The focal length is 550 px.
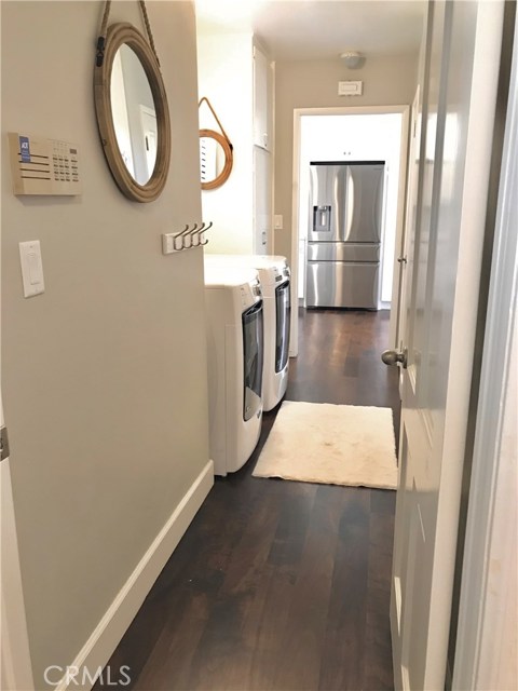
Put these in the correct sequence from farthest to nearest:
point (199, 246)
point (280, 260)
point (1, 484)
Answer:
point (280, 260) → point (199, 246) → point (1, 484)

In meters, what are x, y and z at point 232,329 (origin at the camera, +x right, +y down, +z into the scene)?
(-0.13, -0.08, 2.66)

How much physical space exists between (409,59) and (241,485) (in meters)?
3.50

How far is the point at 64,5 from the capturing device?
132 centimetres

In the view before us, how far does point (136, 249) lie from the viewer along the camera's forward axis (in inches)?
69.8

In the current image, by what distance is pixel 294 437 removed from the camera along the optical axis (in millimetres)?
3262

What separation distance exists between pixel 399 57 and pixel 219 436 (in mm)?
3321

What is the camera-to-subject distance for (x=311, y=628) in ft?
5.97

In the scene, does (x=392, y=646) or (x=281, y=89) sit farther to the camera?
(x=281, y=89)

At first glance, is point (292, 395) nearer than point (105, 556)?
No

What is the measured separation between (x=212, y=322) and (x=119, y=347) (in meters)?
1.01

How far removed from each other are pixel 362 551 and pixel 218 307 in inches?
49.7

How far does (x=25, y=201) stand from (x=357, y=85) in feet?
12.5

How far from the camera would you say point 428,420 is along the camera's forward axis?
3.38 ft

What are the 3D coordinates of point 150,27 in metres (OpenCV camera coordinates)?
(-0.36, -1.06, 1.84)

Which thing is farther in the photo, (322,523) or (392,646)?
(322,523)

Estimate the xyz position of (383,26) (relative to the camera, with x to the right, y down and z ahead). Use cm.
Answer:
(81, -207, 358)

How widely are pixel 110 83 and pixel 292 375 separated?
3144mm

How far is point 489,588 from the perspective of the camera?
26.3 inches

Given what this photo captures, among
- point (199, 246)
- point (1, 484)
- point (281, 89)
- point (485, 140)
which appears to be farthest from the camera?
point (281, 89)

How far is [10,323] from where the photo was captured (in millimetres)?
1190

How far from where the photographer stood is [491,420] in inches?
25.8

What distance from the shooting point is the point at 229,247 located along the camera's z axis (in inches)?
161
